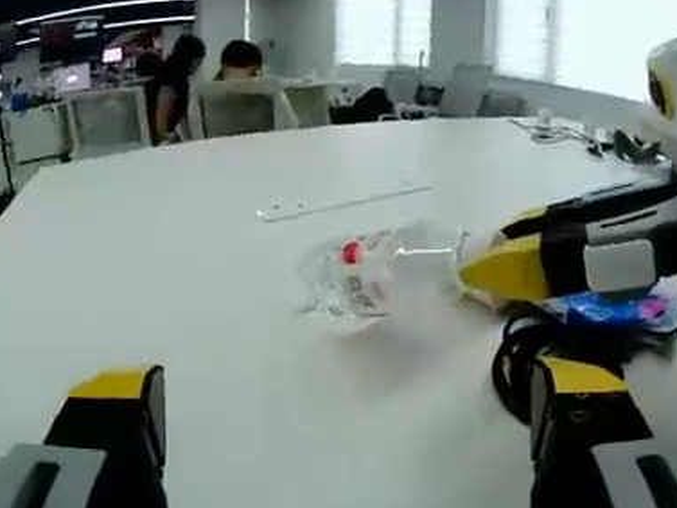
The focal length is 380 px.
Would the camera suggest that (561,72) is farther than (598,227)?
Yes

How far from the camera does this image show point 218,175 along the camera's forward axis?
67.2 centimetres

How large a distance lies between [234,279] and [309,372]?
5.73 inches

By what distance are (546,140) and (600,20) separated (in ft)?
5.284

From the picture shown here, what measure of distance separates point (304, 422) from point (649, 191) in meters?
0.239

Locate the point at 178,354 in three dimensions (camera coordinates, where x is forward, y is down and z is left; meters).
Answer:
(0.270, 0.081, 0.123)

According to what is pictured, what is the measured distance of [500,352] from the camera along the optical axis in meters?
0.263

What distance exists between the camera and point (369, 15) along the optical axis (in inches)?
144.14

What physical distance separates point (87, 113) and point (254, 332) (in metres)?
1.840

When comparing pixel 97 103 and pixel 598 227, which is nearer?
pixel 598 227

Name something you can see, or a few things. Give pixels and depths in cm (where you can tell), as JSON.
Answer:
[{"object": "blue packet", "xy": [622, 309], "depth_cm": 23.8}, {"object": "black cable", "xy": [510, 367]}, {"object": "clear plastic bottle", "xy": [367, 273]}]

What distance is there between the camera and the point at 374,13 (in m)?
3.572

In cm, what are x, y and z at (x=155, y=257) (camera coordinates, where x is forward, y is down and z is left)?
(39.7, 0.9, 20.7)

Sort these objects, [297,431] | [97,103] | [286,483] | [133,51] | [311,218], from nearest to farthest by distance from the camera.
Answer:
1. [286,483]
2. [297,431]
3. [311,218]
4. [97,103]
5. [133,51]

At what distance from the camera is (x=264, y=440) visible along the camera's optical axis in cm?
20.9

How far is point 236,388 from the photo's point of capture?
24.5 centimetres

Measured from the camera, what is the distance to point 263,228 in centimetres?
47.3

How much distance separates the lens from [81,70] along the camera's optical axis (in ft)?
7.858
